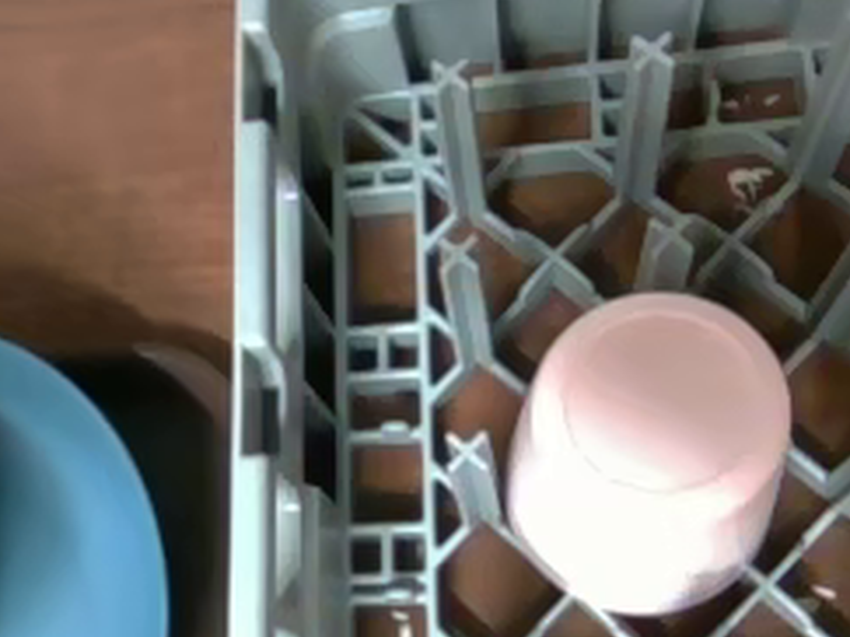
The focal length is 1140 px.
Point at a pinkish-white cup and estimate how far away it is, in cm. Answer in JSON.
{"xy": [655, 425], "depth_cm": 25.4}
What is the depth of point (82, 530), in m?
0.387
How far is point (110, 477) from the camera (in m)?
0.363
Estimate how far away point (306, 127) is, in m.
0.364
